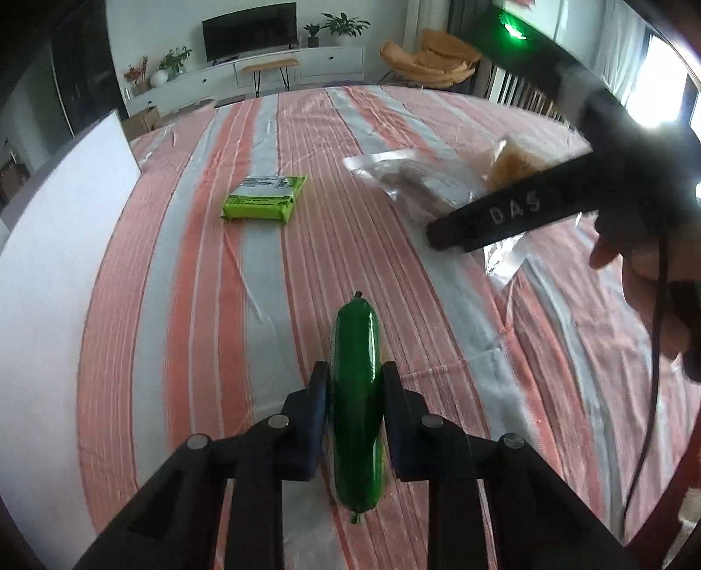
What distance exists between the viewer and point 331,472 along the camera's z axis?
4.18 inches

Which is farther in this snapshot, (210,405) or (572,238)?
(572,238)

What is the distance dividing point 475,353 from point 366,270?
0.08m

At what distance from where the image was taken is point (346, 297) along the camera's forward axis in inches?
6.10

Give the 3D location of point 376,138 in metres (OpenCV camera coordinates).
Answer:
(0.025, -0.183, 0.264)

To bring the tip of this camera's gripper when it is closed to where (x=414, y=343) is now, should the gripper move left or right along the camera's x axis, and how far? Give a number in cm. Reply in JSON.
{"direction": "right", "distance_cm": 3.3}

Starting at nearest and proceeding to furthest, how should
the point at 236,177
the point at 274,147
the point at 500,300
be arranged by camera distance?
1. the point at 500,300
2. the point at 236,177
3. the point at 274,147

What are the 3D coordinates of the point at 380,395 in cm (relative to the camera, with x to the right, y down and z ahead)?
(1.1, 3.8, 10.4)

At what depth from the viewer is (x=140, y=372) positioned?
122 millimetres

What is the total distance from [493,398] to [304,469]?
0.11 m

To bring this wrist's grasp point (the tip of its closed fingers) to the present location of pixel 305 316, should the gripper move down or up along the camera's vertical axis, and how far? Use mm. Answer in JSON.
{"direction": "up", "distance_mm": 26}

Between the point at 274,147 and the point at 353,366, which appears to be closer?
the point at 353,366

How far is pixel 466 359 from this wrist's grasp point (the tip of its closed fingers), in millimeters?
62

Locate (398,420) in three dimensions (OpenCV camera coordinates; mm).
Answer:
(14, 38, 80)

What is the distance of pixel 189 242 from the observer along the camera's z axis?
174mm

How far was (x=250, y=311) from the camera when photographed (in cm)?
14.8

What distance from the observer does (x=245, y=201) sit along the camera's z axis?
17.8 centimetres

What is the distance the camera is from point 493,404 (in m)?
0.12

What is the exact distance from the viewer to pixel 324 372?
108 mm

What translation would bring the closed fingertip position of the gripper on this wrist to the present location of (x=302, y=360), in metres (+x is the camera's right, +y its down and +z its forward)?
(-0.026, -0.005, 0.004)

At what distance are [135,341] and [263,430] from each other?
0.13 m

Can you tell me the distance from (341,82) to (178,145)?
2.50 m

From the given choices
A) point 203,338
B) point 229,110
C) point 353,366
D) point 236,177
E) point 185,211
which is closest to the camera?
point 353,366

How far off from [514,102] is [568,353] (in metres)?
2.50

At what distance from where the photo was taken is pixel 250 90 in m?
1.83

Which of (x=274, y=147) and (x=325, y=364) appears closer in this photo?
(x=325, y=364)
